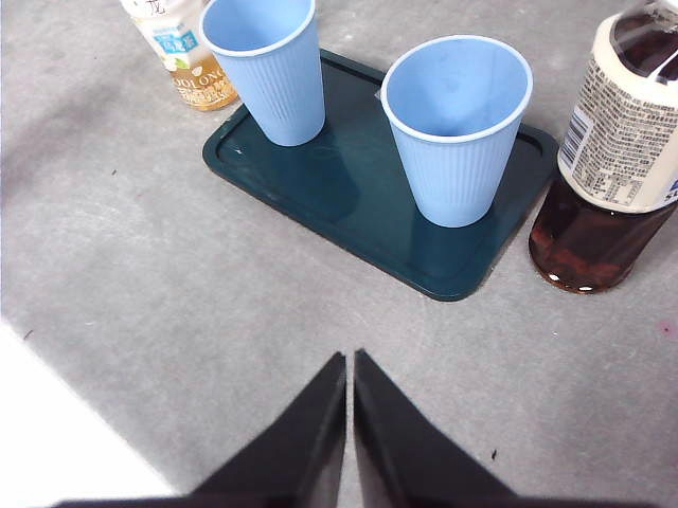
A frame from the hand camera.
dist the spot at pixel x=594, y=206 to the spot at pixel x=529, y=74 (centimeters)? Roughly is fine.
8

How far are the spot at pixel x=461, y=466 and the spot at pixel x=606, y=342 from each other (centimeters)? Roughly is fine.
27

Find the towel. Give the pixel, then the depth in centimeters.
no towel visible

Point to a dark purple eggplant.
not in the image

